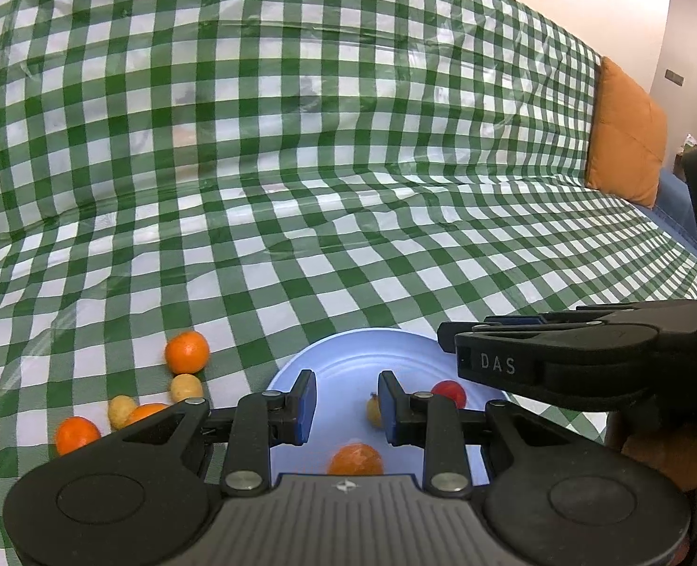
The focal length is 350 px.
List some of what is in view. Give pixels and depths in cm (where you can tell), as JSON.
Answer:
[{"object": "orange cushion", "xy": [627, 131], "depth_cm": 74.1}, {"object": "red fruit", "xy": [450, 393]}, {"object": "small yellow fruit", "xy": [373, 411]}, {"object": "light blue plate", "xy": [349, 356], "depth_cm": 28.5}, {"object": "checked cloth", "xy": [358, 192], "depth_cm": 50.0}]

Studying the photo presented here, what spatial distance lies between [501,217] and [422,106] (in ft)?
0.77

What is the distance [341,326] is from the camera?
1.049 feet

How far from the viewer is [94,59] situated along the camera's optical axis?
286mm

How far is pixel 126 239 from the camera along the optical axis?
362mm

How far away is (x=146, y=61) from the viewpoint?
32.2 centimetres

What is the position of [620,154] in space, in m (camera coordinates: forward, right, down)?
(0.778, 0.827, -0.402)

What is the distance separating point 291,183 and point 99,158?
0.29m

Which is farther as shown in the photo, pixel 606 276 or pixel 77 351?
pixel 606 276

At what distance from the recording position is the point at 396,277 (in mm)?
385

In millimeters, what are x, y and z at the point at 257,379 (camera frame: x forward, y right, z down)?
(271, -74, 78)

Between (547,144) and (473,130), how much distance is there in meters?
0.27

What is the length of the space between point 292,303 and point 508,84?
2.096 ft

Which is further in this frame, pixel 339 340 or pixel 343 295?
pixel 343 295

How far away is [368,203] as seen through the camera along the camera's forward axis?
485 millimetres

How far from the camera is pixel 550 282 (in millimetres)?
427

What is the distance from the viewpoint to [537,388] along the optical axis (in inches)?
3.89

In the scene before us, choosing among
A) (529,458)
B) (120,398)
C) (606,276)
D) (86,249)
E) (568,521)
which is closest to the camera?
(568,521)
